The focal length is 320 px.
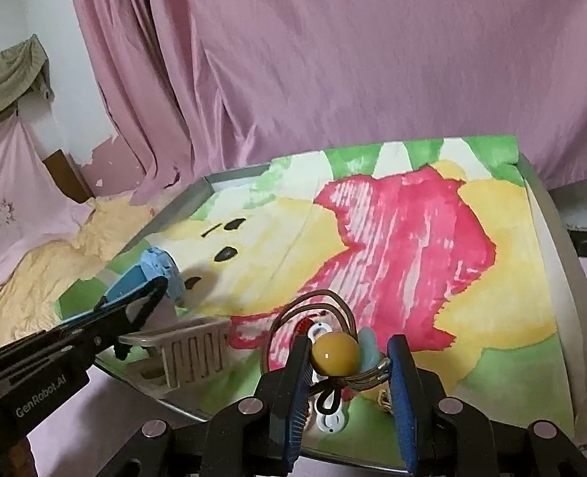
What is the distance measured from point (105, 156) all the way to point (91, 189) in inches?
20.90

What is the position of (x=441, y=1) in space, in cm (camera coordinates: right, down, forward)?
(33.4, -61.1, 58.5)

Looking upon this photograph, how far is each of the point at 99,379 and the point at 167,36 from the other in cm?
107.3

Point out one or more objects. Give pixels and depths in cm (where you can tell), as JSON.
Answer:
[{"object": "small beige slatted basket", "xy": [197, 350], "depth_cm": 14.7}, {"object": "yellow bead", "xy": [335, 354], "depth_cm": 10.0}, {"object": "gold wire bangle", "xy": [286, 314]}, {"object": "colourful painted cloth", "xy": [395, 235], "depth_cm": 22.5}]

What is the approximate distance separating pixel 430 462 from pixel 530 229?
188mm

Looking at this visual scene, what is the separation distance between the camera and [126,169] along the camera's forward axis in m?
1.791

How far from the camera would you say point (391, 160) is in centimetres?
27.2

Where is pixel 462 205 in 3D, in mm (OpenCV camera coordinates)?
(126, -27, 218)

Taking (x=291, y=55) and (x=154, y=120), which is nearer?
(x=291, y=55)

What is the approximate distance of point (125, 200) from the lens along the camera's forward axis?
174.9 cm

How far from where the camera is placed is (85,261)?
1.229 meters

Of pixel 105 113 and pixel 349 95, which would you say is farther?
pixel 105 113

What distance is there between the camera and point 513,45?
1.840ft

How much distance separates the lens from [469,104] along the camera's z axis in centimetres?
70.3

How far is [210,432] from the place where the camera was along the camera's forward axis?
0.211 ft

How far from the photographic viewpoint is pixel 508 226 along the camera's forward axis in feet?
0.614

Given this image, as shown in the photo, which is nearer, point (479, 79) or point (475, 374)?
point (475, 374)

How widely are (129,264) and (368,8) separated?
80.6cm
